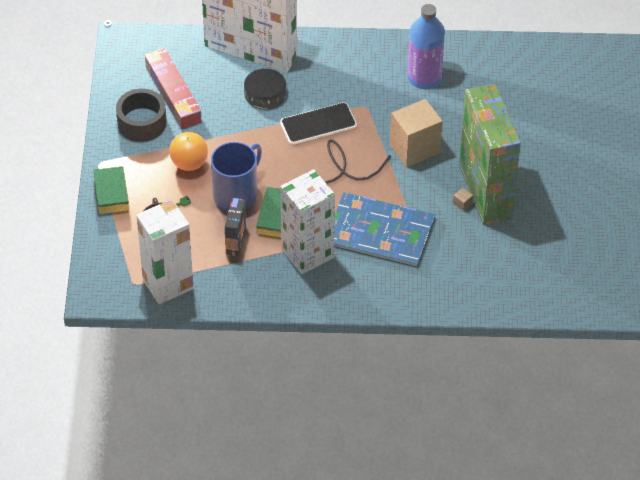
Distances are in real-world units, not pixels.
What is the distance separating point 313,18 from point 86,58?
57.7cm

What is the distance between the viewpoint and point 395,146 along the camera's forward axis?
14.462ft

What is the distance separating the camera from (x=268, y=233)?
4.29m

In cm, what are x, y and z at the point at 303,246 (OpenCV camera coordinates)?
(-3.1, 1.2, 417.2)

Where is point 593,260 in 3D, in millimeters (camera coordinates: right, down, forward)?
(518, 39, 4261)

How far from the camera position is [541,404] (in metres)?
4.93

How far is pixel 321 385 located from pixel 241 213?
0.84 metres

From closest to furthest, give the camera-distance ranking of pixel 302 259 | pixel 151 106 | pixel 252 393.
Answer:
pixel 302 259 < pixel 151 106 < pixel 252 393

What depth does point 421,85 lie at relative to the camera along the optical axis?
451.7 centimetres

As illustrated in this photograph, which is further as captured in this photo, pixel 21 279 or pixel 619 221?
pixel 21 279

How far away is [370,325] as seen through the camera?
416.9 centimetres

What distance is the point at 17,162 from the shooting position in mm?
5347

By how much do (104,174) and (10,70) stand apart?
1.26 meters

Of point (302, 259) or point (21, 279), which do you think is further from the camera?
point (21, 279)

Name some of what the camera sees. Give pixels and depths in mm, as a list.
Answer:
- box (489, 153): 4146 mm

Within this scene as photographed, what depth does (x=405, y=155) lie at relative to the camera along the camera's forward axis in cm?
437.7

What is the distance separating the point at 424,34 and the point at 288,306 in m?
0.63

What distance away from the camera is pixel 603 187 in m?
4.37
